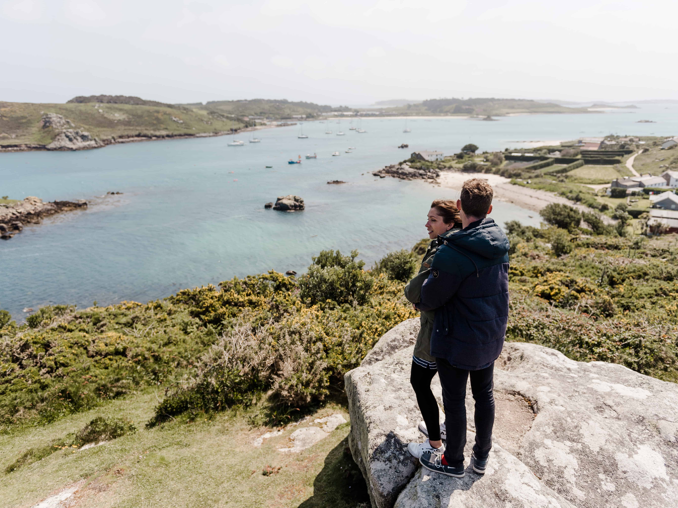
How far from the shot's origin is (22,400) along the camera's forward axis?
303 inches

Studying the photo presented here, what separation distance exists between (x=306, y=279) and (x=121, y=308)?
25.1ft

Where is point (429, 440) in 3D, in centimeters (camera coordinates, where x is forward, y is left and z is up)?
(371, -92, -191)

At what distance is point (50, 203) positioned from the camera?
153 feet

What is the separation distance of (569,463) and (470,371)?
164 cm

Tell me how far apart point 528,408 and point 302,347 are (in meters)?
4.46

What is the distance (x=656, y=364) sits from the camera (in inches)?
285

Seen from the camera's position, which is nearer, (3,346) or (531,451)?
(531,451)

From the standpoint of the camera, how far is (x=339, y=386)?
7.62 metres

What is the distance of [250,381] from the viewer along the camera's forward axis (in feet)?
25.5

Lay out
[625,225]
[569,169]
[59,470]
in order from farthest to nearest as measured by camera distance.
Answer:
[569,169] > [625,225] > [59,470]

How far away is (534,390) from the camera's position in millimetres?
4740

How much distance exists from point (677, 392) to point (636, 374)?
503mm

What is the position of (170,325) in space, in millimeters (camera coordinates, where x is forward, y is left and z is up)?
(12101, 5690, -2430)

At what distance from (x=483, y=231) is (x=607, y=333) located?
735 centimetres

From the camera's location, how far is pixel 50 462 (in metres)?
5.77

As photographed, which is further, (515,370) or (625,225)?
(625,225)

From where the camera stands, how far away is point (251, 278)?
14592 millimetres

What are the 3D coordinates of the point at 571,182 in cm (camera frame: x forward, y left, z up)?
(6730, -4309, 1320)

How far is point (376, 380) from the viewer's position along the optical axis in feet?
16.1

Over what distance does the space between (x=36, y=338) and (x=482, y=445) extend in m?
11.3

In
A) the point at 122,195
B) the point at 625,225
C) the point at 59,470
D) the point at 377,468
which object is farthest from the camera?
the point at 122,195

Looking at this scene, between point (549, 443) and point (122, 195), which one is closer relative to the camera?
point (549, 443)
